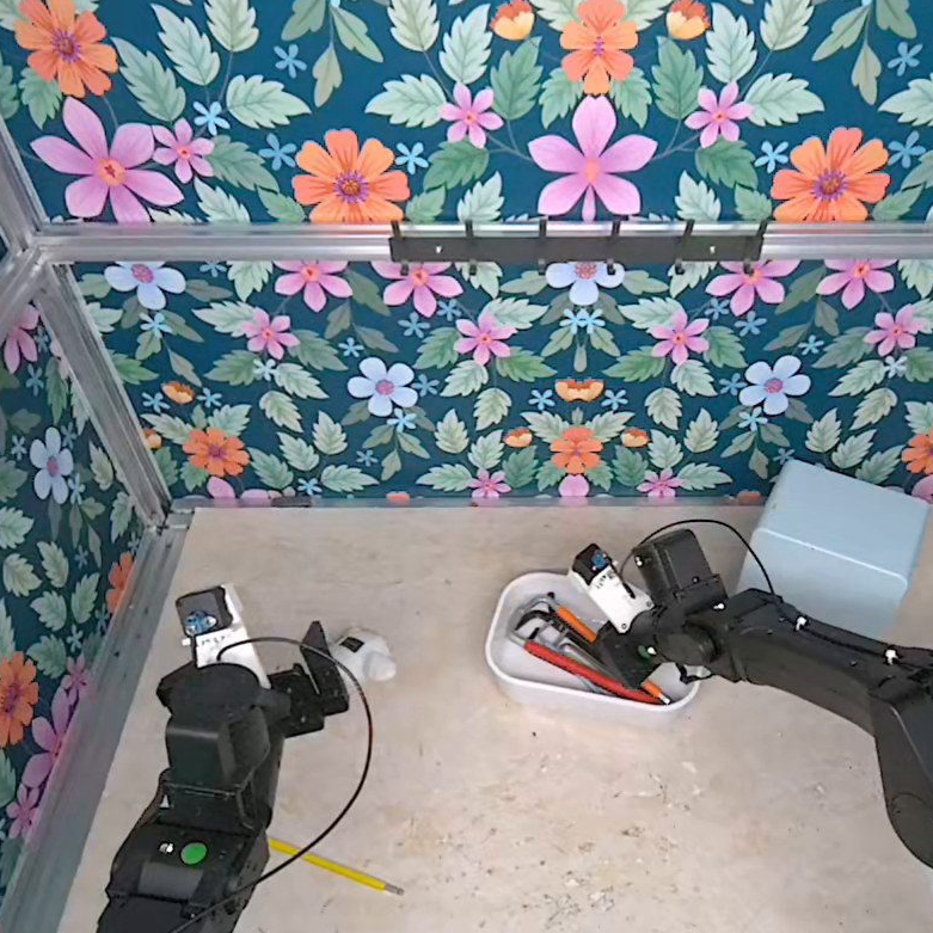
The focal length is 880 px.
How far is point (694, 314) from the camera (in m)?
1.050
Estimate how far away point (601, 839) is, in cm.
92.5
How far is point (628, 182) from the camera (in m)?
0.915
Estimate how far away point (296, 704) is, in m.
0.701
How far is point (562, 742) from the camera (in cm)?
99.0
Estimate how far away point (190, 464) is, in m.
1.217
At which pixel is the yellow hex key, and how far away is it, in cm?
(283, 848), 91.3 cm
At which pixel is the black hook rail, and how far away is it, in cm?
(490, 241), 93.4 cm
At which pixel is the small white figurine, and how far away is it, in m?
(364, 650), 1.028 m
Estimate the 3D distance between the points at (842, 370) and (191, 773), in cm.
91.1
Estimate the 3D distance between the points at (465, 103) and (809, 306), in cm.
45.7
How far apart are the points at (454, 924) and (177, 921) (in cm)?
39.9
